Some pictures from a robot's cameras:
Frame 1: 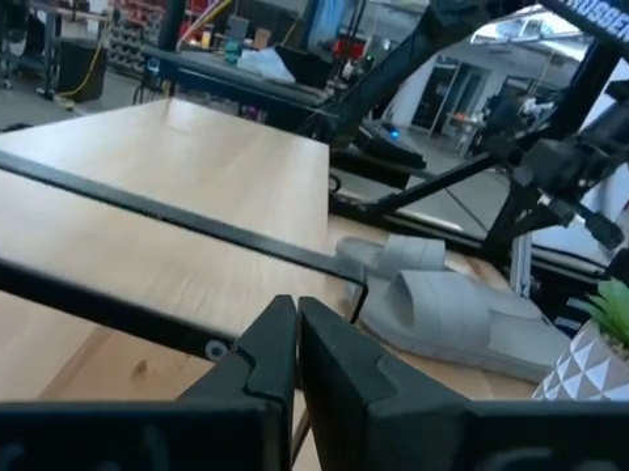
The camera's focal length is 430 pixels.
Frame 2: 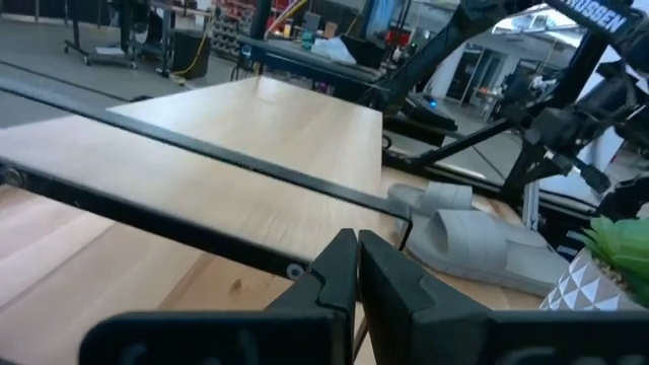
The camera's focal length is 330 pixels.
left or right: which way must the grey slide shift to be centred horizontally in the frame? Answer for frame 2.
left
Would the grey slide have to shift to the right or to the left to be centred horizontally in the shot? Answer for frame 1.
left
